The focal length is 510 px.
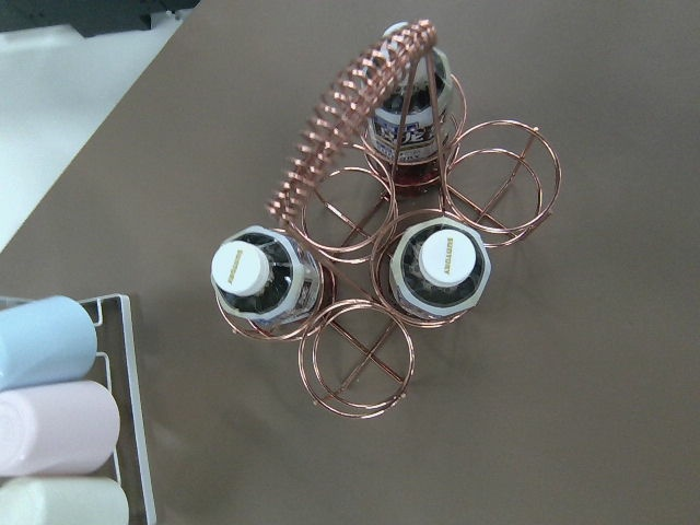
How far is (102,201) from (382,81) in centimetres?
44.5

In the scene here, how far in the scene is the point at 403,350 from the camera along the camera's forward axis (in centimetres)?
47.7

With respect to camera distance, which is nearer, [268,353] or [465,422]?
[465,422]

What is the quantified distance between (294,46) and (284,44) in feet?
0.04

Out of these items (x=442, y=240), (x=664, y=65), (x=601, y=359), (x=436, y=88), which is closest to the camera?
(x=442, y=240)

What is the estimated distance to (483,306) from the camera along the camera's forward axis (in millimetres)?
474

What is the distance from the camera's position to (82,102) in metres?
0.68

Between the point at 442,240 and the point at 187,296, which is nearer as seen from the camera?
the point at 442,240

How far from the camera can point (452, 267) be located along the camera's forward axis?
27.3 centimetres

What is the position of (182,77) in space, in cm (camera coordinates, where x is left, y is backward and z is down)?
(18.2, -55.0, -20.4)

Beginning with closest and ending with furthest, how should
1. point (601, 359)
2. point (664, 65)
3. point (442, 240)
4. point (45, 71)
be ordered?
point (442, 240) < point (601, 359) < point (664, 65) < point (45, 71)

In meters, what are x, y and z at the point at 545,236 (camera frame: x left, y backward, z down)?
(-0.182, -0.476, -0.027)

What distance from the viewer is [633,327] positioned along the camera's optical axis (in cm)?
45.4

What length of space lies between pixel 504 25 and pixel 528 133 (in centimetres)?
11.7

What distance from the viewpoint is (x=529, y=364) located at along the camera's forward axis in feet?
1.51

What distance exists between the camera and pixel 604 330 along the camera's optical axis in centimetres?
45.7

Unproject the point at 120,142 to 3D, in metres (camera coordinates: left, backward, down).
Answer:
(0.247, -0.547, -0.132)

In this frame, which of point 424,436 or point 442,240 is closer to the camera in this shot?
point 442,240

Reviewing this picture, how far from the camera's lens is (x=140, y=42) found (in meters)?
0.68

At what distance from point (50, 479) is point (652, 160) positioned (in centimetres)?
56.5

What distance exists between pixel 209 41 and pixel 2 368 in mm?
383

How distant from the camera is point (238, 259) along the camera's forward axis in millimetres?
312

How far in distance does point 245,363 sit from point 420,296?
0.24 m
